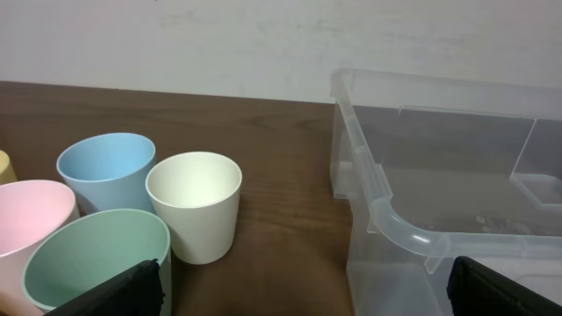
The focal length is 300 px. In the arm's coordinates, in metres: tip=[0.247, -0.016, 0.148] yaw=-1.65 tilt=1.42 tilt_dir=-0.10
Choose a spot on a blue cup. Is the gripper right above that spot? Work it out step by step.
Blue cup: pixel (104, 165)
Spot straight below the gripper: below the picture
Offset right in the picture: about -0.180 m
Offset up in the picture: about 0.183 m
Picture right, in the arm's axes = (cos(yaw), sin(yaw)) = (cos(-1.65), sin(-1.65)) = (-0.079, -0.997)
Picture up, in the arm's axes = (-sin(yaw), cos(yaw)) = (0.997, -0.079)
Move = offset right * picture right + offset up * picture up = -0.180 * (-0.079, -0.997) + 0.183 * (0.997, -0.079) = (0.197, 0.165) m
Target = tip + move = (0.247, -0.016) + (0.197, 0.165) = (0.444, 0.149) m
Distance to move = sqrt(0.197^2 + 0.165^2) = 0.257 m
Lined up (within 0.02 m)? 0.257 >= 0.02, so no
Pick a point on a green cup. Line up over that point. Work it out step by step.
Green cup: pixel (118, 237)
Spot straight below the gripper: below the picture
Offset right in the picture: about -0.122 m
Offset up in the picture: about 0.094 m
Picture right, in the arm's axes = (cos(yaw), sin(yaw)) = (cos(-1.65), sin(-1.65)) = (-0.079, -0.997)
Picture up, in the arm's axes = (-sin(yaw), cos(yaw)) = (0.997, -0.079)
Move = offset right * picture right + offset up * picture up = -0.122 * (-0.079, -0.997) + 0.094 * (0.997, -0.079) = (0.103, 0.114) m
Target = tip + move = (0.247, -0.016) + (0.103, 0.114) = (0.350, 0.098) m
Distance to move = sqrt(0.103^2 + 0.114^2) = 0.154 m
Lined up before moving (within 0.02 m)? 0.154 >= 0.02, so no
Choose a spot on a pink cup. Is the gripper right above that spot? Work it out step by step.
Pink cup: pixel (38, 201)
Spot straight below the gripper: below the picture
Offset right in the picture: about -0.195 m
Offset up in the picture: about 0.119 m
Picture right, in the arm's axes = (cos(yaw), sin(yaw)) = (cos(-1.65), sin(-1.65)) = (-0.079, -0.997)
Picture up, in the arm's axes = (-sin(yaw), cos(yaw)) = (0.997, -0.079)
Move = offset right * picture right + offset up * picture up = -0.195 * (-0.079, -0.997) + 0.119 * (0.997, -0.079) = (0.134, 0.185) m
Target = tip + move = (0.247, -0.016) + (0.134, 0.185) = (0.381, 0.169) m
Distance to move = sqrt(0.134^2 + 0.185^2) = 0.228 m
Lined up (within 0.02 m)? 0.228 >= 0.02, so no
